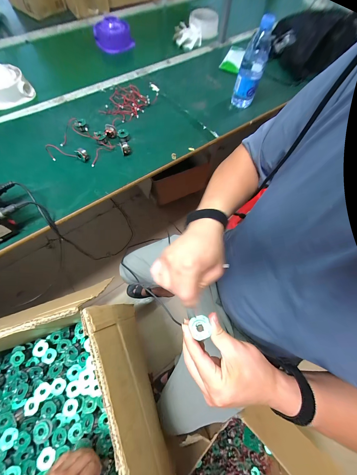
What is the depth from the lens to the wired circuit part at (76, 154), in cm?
47.7
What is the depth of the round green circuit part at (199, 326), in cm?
25.5
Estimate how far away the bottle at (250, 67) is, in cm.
54.0
